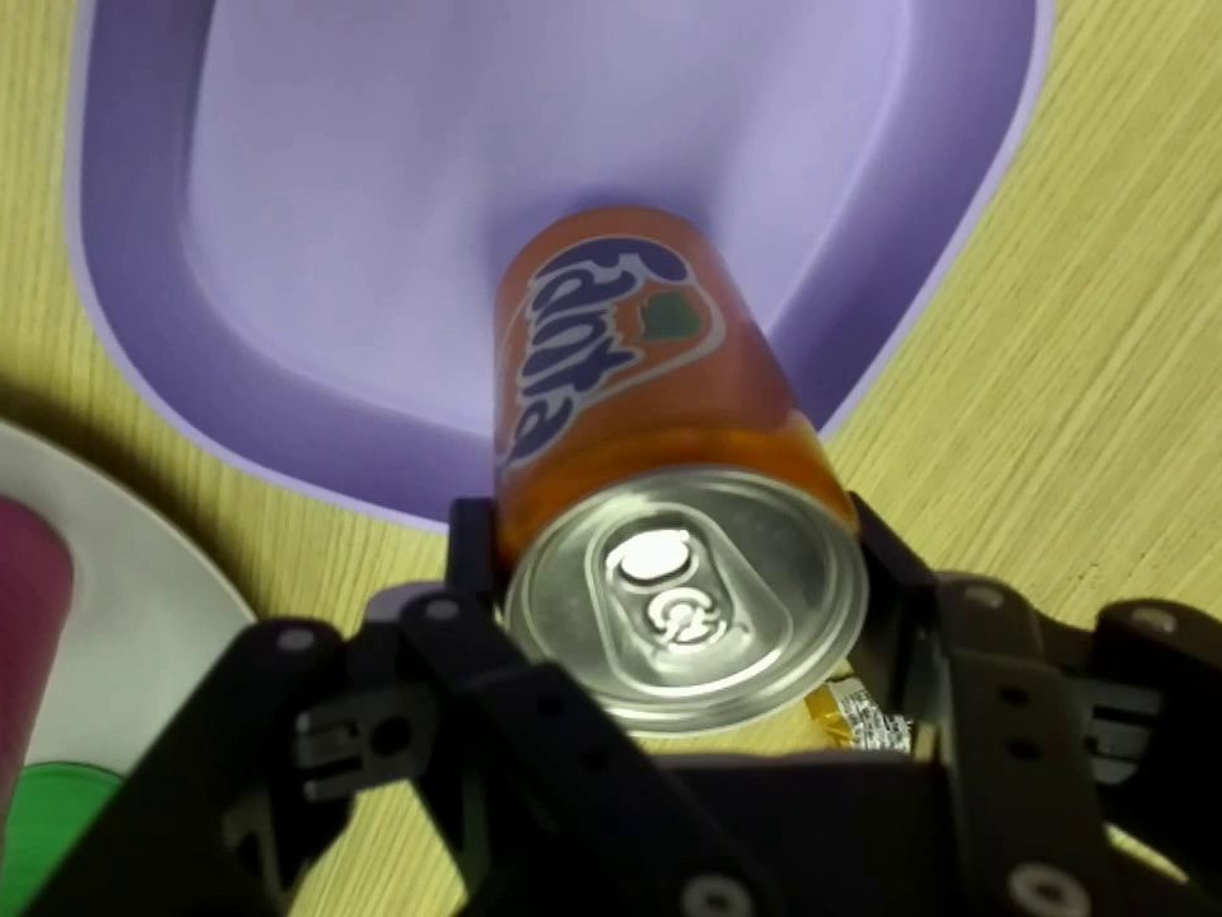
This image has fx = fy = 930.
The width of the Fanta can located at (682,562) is 5.1 cm.
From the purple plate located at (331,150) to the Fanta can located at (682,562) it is 13.1 cm.
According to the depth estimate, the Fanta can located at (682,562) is 13.9 cm from the camera.
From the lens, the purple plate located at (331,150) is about 21.5 cm away.
